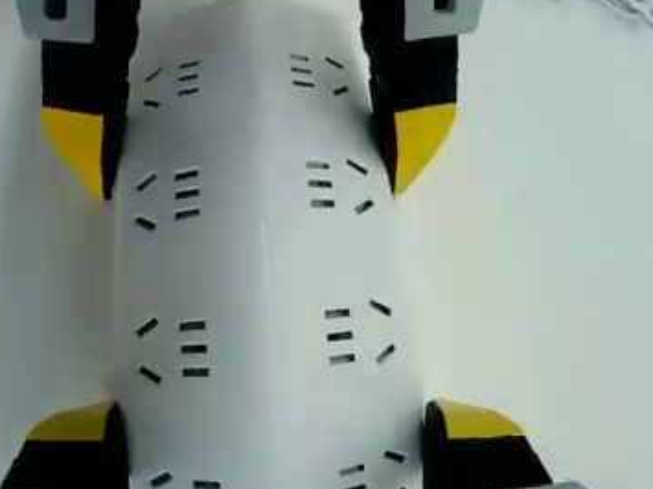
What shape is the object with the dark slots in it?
It is long and straight-sided, like a bar.

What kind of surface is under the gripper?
A plain white surface

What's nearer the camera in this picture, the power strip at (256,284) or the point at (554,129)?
The power strip at (256,284).

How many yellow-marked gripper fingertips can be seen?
There are four yellow-marked fingertips in view.

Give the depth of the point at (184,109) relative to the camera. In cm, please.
I'd estimate 11.7 cm.

